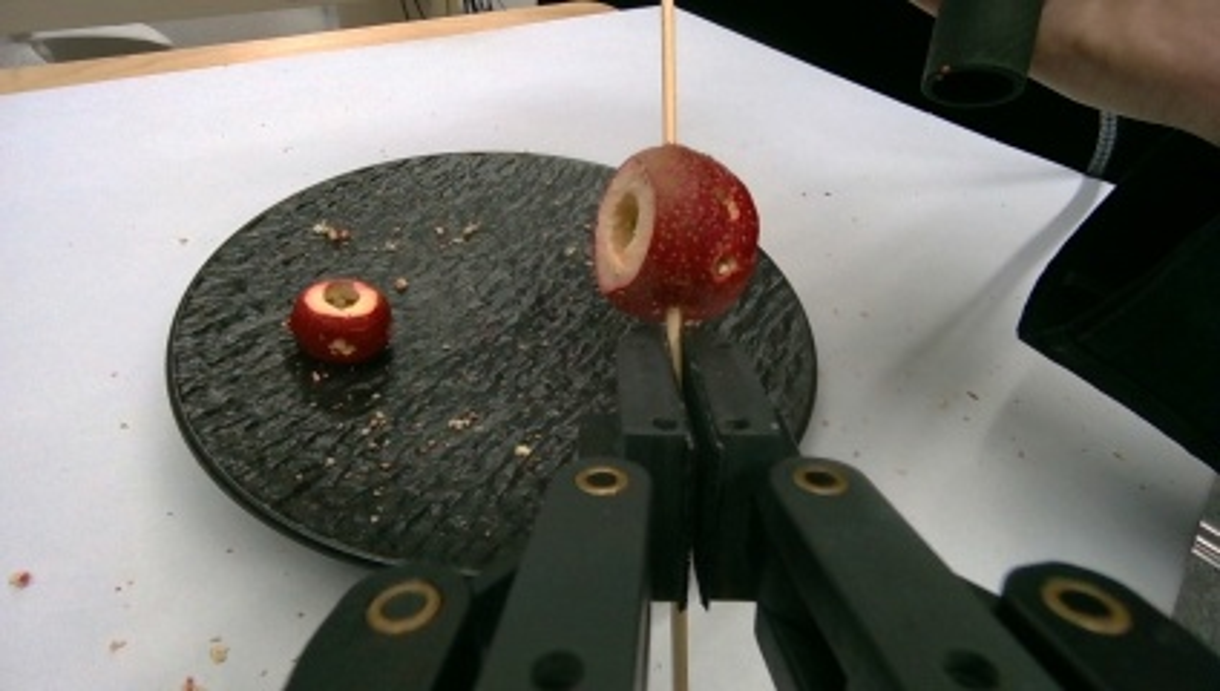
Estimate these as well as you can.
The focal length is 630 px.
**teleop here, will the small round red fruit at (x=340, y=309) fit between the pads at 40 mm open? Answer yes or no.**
Yes.

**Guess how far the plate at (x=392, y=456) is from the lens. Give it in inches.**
From where the picture was taken, the plate at (x=392, y=456) is about 6.8 in away.

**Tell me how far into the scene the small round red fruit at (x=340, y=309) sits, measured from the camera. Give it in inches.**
The estimated depth of the small round red fruit at (x=340, y=309) from the camera is 7.6 in.

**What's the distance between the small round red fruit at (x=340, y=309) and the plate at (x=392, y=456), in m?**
The vector from the small round red fruit at (x=340, y=309) to the plate at (x=392, y=456) has a length of 0.051 m.

